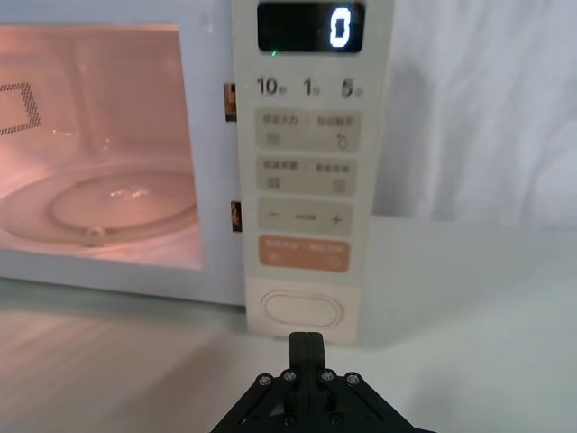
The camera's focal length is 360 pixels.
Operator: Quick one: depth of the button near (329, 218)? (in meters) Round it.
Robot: 0.22 meters
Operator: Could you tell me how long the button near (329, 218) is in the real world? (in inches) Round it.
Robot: 2 inches
